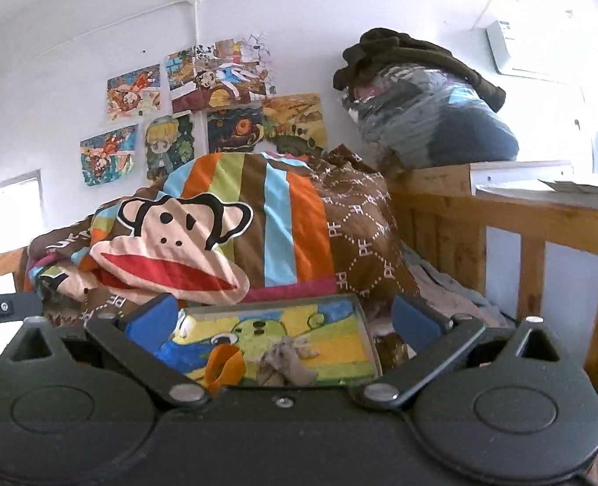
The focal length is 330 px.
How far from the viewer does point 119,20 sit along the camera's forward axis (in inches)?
51.04

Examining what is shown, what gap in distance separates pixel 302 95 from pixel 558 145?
1437 millimetres

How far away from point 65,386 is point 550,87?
2.138 meters

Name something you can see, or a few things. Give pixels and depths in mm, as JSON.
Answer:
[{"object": "wooden bed rail", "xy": [532, 226], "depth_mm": 435}, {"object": "tray", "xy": [366, 327], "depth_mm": 529}]

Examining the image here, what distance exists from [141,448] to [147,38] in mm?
1834

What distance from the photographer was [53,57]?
1.319 m

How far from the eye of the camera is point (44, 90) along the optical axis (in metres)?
1.358

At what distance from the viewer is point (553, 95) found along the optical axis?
1.314 m

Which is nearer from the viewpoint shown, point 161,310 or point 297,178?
point 161,310

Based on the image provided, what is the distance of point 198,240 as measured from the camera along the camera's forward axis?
67.6cm

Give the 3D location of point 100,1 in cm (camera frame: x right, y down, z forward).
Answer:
(-113.8, -137.5, 125.8)

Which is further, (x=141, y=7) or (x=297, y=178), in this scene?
(x=141, y=7)

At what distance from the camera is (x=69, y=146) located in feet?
4.669

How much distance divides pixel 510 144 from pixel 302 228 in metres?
0.700

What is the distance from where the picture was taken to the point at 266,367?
1.476 ft

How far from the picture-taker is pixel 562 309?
1.261ft

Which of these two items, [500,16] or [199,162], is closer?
[199,162]

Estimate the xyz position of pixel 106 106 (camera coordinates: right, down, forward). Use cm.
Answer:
(-99.1, -69.0, 138.9)
